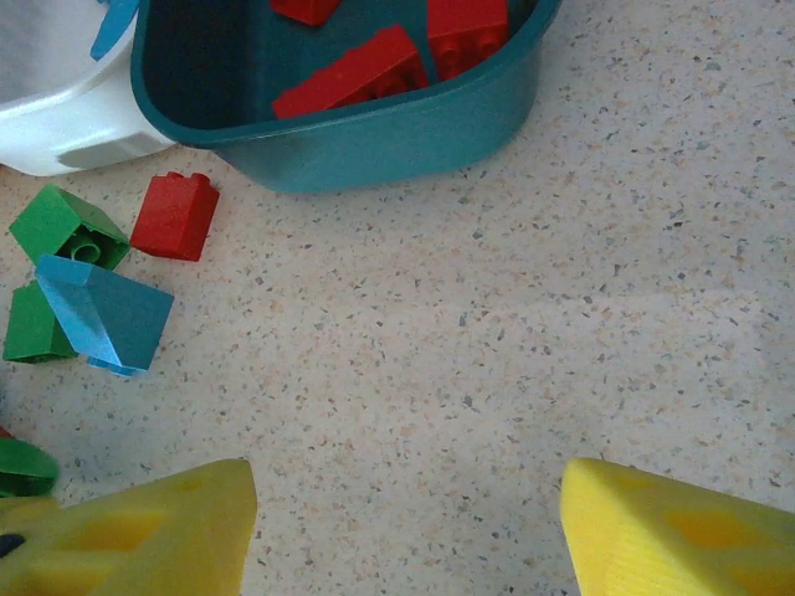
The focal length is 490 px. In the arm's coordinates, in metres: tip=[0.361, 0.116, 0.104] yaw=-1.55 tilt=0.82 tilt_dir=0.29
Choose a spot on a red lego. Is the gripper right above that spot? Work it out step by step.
Red lego: pixel (178, 210)
Where the gripper would land: (476, 474)
Offset right in the picture ≈ -0.134 m
Offset up in the picture ≈ 0.122 m
Picture right, in the arm's axes = (cos(yaw), sin(yaw)) = (cos(-1.55), sin(-1.55)) = (0.021, -1.000)
Picture up, in the arm's axes = (-sin(yaw), cos(yaw)) = (1.000, 0.021)
Move = offset right × picture right + offset up × picture up = -0.134 × (0.021, -1.000) + 0.122 × (1.000, 0.021) = (0.119, 0.137) m
Target = tip + move = (0.361, 0.116) + (0.119, 0.137) = (0.480, 0.253) m
Length of the move = √(0.119² + 0.137²) = 0.181 m
Lined up (within 0.02 m)? 0.181 ≥ 0.02, so no
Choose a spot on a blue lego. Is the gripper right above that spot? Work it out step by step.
Blue lego: pixel (112, 317)
Where the gripper would land: (476, 474)
Offset right in the picture ≈ -0.150 m
Offset up in the picture ≈ 0.065 m
Picture right, in the arm's axes = (cos(yaw), sin(yaw)) = (cos(-1.55), sin(-1.55)) = (0.021, -1.000)
Picture up, in the arm's axes = (-sin(yaw), cos(yaw)) = (1.000, 0.021)
Move = offset right × picture right + offset up × picture up = -0.150 × (0.021, -1.000) + 0.065 × (1.000, 0.021) = (0.062, 0.151) m
Target = tip + move = (0.361, 0.116) + (0.062, 0.151) = (0.423, 0.267) m
Length of the move = √(0.062² + 0.151²) = 0.163 m
Lined up (within 0.02 m)? 0.163 ≥ 0.02, so no
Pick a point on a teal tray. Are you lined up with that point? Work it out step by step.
Teal tray: pixel (214, 61)
Where the gripper would land: (476, 474)
Offset right in the picture ≈ -0.107 m
Offset up in the picture ≈ 0.186 m
Picture right, in the arm's axes = (cos(yaw), sin(yaw)) = (cos(-1.55), sin(-1.55)) = (0.021, -1.000)
Picture up, in the arm's axes = (-sin(yaw), cos(yaw)) = (1.000, 0.021)
Move = offset right × picture right + offset up × picture up = -0.107 × (0.021, -1.000) + 0.186 × (1.000, 0.021) = (0.184, 0.111) m
Target = tip + move = (0.361, 0.116) + (0.184, 0.111) = (0.545, 0.227) m
Length of the move = √(0.184² + 0.111²) = 0.215 m
Lined up (within 0.02 m)? 0.215 ≥ 0.02, so no
